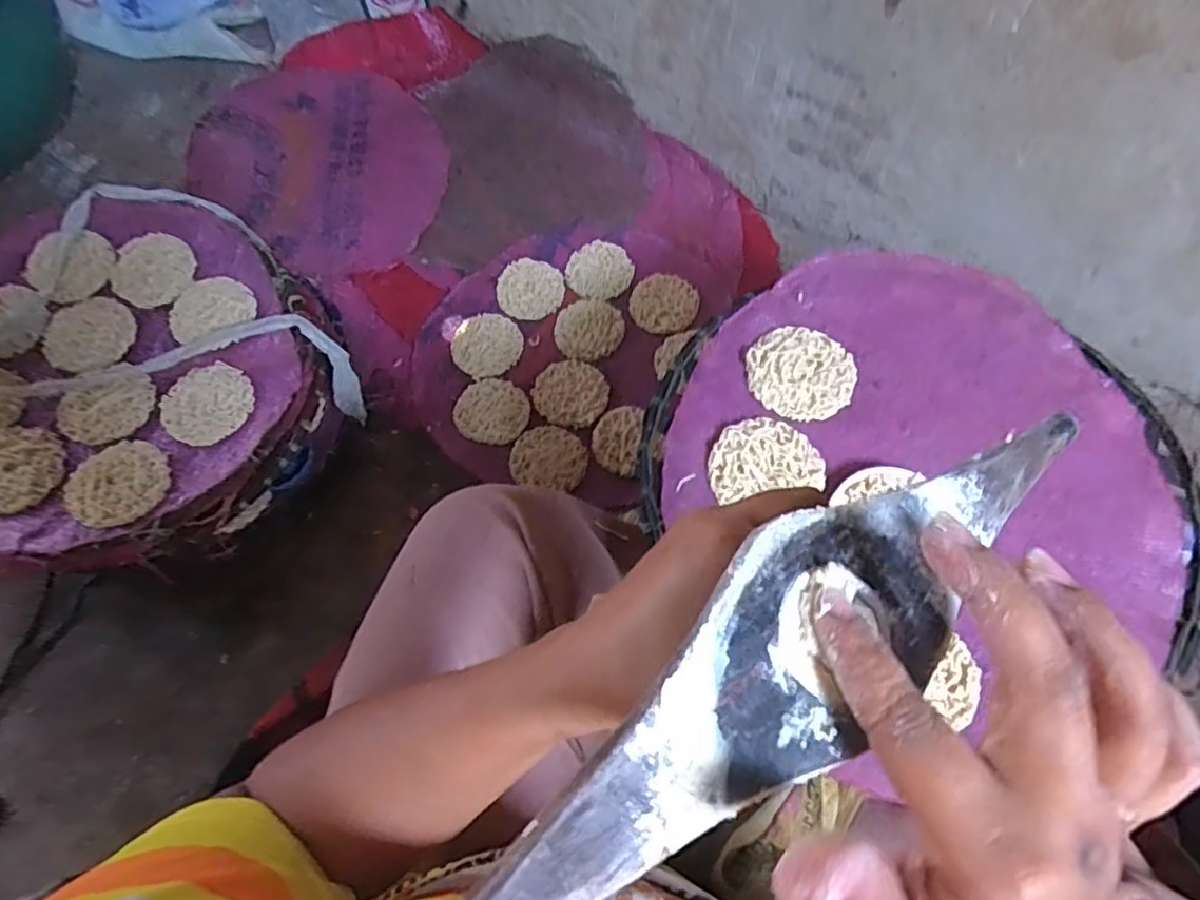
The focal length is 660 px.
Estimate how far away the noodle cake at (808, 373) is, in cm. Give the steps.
Edge pixels: (745, 373), (857, 373)
Actual size ≈ 8.2 cm
Apparent size = 857 − 745 = 112 px
Depth = focal length × actual size ÷ apparent size = 660 × 8.2 ÷ 112 = 48.3 cm
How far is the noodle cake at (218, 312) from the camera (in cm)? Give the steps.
Edge pixels: (168, 323), (252, 292)
Actual size ≈ 8.5 cm
Apparent size = √((252 − 168)² + (323 − 292)²) = 90 px
Depth = focal length × actual size ÷ apparent size = 660 × 8.5 ÷ 90 = 62.3 cm
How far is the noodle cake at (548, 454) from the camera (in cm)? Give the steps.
Edge pixels: (508, 459), (589, 459)
Actual size ≈ 8.4 cm
Apparent size = 589 − 508 = 81 px
Depth = focal length × actual size ÷ apparent size = 660 × 8.4 ÷ 81 = 68.4 cm
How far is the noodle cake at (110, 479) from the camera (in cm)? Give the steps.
Edge pixels: (63, 485), (171, 485)
Actual size ≈ 9.1 cm
Apparent size = 171 − 63 = 108 px
Depth = focal length × actual size ÷ apparent size = 660 × 9.1 ÷ 108 = 55.6 cm
